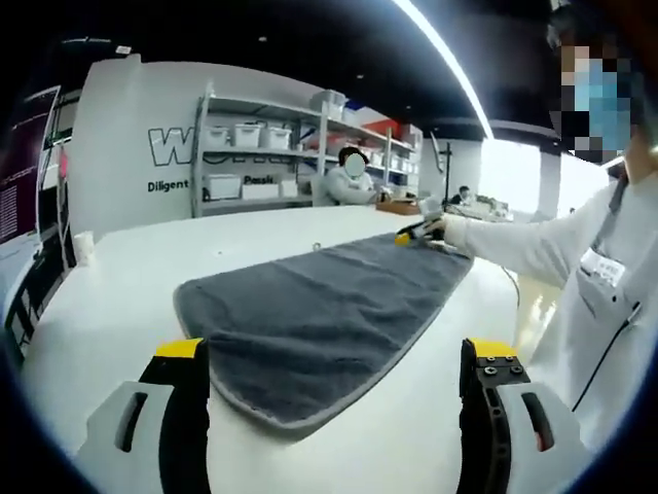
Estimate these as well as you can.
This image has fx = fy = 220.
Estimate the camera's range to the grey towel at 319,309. Maybe 29.9 cm.
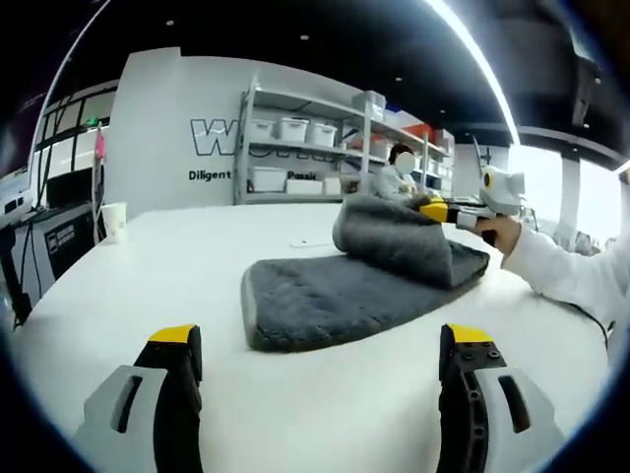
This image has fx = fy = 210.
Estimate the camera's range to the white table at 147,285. Maybe 18.6 cm.
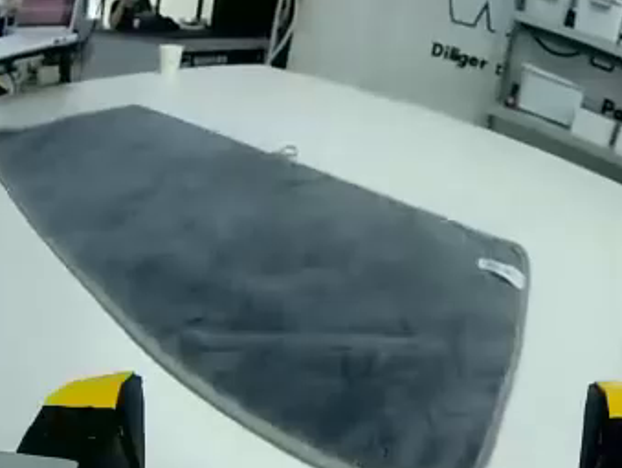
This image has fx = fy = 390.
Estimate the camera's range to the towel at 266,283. Maybe 29.5 cm.
